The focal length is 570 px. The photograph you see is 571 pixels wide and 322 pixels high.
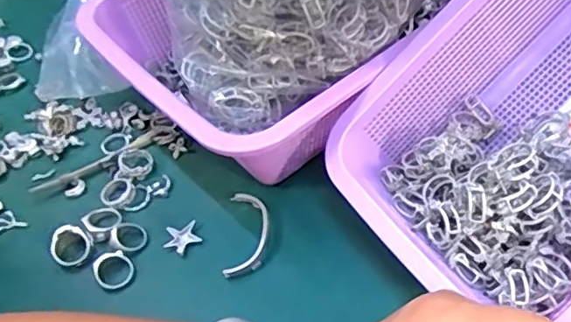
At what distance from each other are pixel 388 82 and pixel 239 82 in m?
0.10

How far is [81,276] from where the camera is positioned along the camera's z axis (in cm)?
39.8

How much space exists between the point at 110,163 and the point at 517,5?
0.31 meters

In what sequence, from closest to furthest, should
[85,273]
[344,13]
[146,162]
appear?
[344,13] < [85,273] < [146,162]

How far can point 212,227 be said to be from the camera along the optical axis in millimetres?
409

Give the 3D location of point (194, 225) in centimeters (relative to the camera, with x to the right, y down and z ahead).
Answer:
(-6.1, 4.5, 40.7)

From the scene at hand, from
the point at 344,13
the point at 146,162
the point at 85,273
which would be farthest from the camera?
the point at 146,162

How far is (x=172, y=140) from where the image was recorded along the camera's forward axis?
46.3cm

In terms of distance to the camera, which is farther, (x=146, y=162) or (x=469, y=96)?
(x=146, y=162)

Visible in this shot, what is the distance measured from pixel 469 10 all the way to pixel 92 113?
0.31 meters

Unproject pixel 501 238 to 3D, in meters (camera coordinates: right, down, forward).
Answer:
(0.119, 0.042, 0.300)

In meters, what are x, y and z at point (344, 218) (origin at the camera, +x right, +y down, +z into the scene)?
(0.041, 0.040, 0.395)

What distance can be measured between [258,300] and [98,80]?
240 millimetres

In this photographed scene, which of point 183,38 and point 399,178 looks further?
point 183,38

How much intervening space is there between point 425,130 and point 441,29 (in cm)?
7.1

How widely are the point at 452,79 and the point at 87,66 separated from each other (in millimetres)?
294

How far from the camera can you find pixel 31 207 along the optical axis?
44.1 cm

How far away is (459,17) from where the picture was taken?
357 mm

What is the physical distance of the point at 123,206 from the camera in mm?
429

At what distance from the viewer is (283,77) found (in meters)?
0.39

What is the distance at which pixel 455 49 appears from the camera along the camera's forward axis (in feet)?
1.21

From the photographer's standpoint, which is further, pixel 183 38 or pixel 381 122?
pixel 183 38

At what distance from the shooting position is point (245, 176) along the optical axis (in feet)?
1.40
